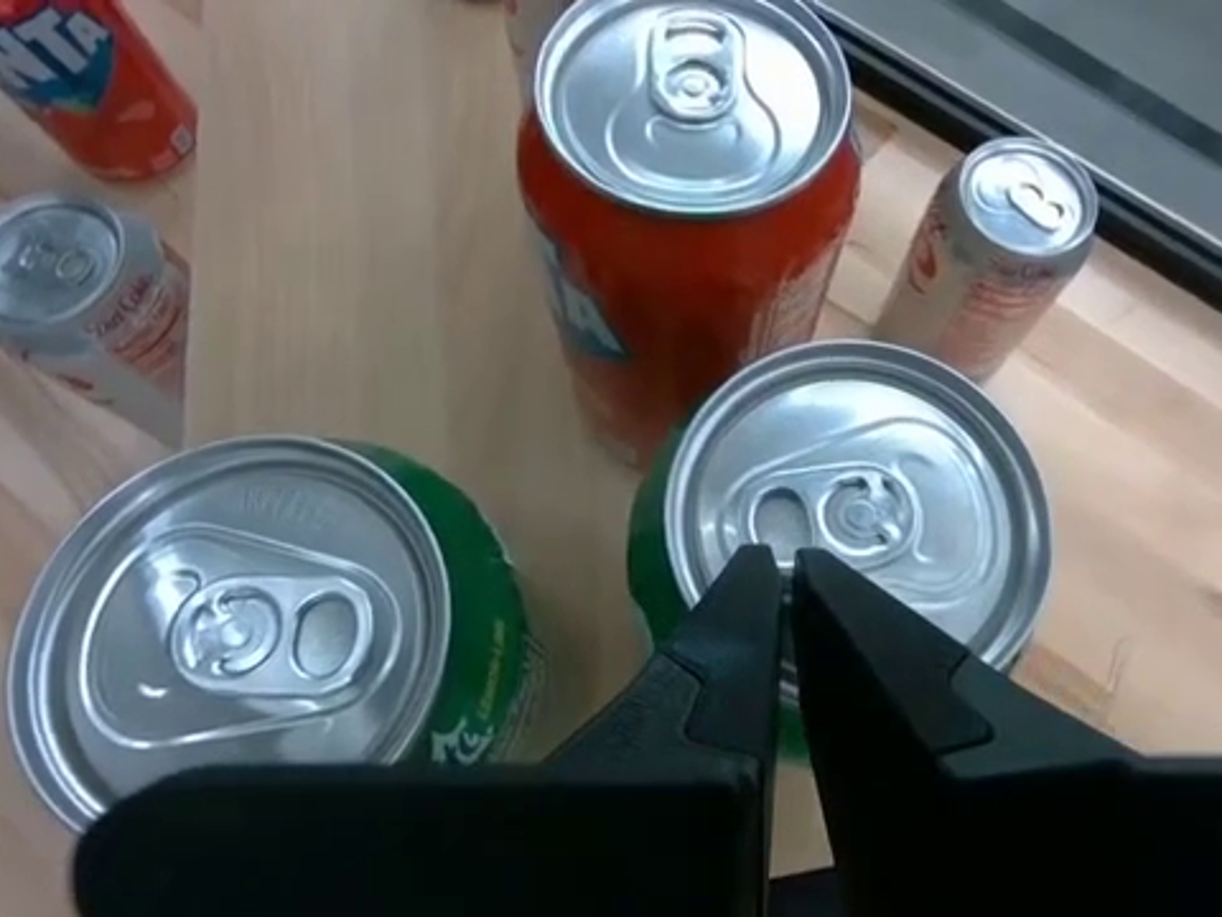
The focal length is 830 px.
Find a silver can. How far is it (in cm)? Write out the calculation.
Position in the image: (70, 271)
Edge pixels: (51, 376), (141, 222)
Size in the image = sqrt((141 - 51)^2 + (376 - 222)^2) = 178 px
Actual size: about 6.3 cm
Depth = focal length * actual size / size in the image = 830 * 6.3 / 178 = 29.4 cm
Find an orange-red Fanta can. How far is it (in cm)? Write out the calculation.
Position in the image: (686, 131)
Edge pixels: (540, 233), (843, 233)
Size in the image = 843 - 540 = 303 px
Actual size: about 5.4 cm
Depth = focal length * actual size / size in the image = 830 * 5.4 / 303 = 14.8 cm
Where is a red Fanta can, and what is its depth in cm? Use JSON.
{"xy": [62, 49], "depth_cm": 35.4}
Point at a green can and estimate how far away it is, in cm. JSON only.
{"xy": [273, 622], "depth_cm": 10.6}
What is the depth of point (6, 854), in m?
0.327
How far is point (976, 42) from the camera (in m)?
1.644
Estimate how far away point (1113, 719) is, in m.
0.366
